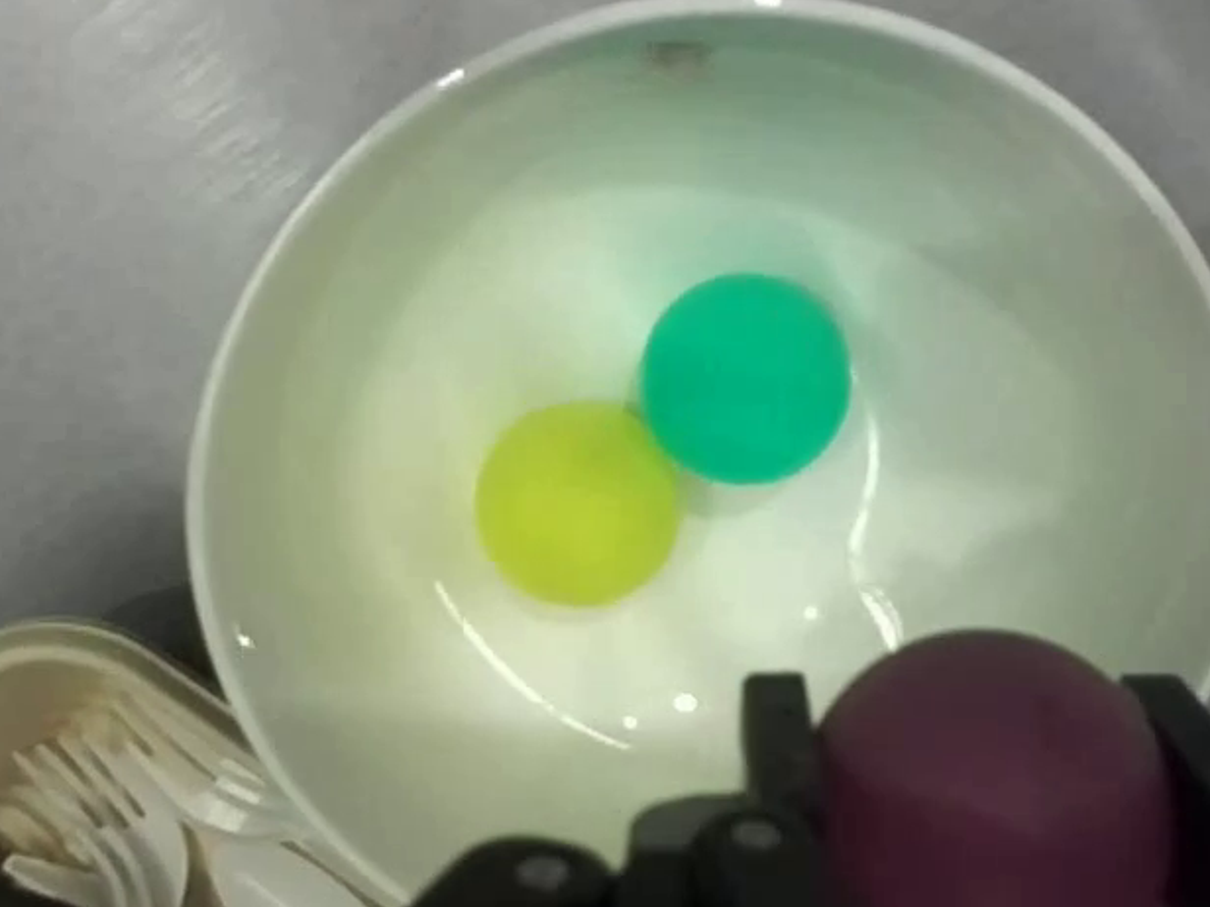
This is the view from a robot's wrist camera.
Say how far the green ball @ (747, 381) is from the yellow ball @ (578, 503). 39mm
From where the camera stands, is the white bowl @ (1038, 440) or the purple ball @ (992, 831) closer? the purple ball
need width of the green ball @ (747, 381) 39mm
